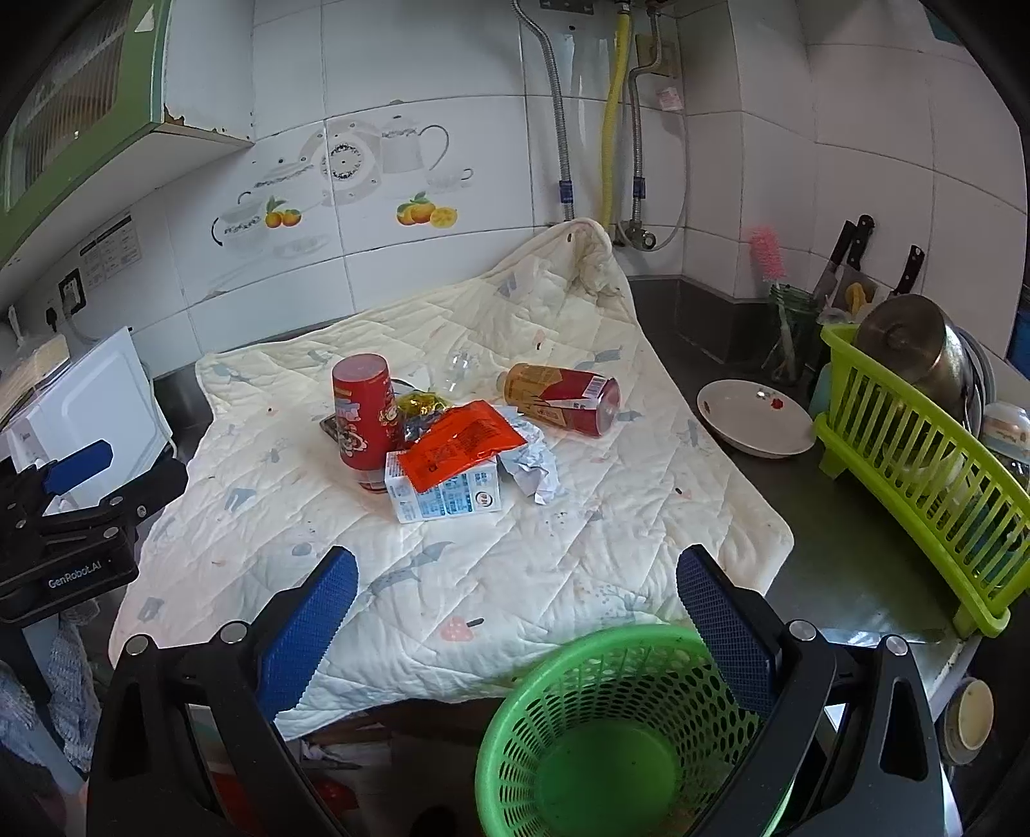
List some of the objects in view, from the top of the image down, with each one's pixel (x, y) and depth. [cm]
- pink bottle brush: [763, 241], 51.1 cm
- red can: [586, 402], 44.5 cm
- red can: [367, 411], 36.1 cm
- white plate: [757, 420], 49.8 cm
- red packet: [465, 436], 37.1 cm
- white blue box: [476, 490], 37.7 cm

